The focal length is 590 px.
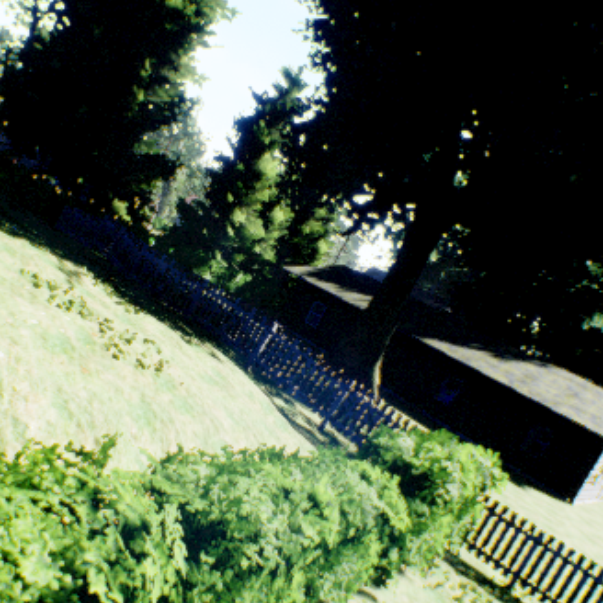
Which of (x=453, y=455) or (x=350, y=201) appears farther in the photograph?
(x=350, y=201)

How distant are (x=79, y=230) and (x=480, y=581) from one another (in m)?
19.4

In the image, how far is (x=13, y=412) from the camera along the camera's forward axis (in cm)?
597

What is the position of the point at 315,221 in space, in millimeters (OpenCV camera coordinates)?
(1017, -6928, 52142)

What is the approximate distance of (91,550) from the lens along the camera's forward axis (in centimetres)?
313

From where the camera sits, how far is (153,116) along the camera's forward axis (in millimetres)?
37915

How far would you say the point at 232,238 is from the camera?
131 feet

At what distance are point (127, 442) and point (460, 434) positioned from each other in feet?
89.5

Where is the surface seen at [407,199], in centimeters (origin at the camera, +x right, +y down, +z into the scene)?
(543, -531, 3174)

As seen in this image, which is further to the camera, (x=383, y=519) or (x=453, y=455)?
(x=453, y=455)

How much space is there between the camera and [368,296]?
3813 centimetres

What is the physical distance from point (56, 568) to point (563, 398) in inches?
1237

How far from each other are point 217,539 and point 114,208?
36380 mm

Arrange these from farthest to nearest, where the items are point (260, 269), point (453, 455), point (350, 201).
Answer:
point (260, 269) > point (350, 201) > point (453, 455)

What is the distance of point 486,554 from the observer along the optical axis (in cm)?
1220

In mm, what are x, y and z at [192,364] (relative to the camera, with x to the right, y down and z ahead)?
(-2176, 1260, 11360)

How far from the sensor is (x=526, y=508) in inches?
859

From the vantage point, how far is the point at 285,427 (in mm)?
12589

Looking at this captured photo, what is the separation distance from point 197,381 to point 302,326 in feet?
93.7

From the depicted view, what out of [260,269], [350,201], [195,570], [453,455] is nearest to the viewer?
[195,570]

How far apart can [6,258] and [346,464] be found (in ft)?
20.2

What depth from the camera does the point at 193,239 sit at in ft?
134
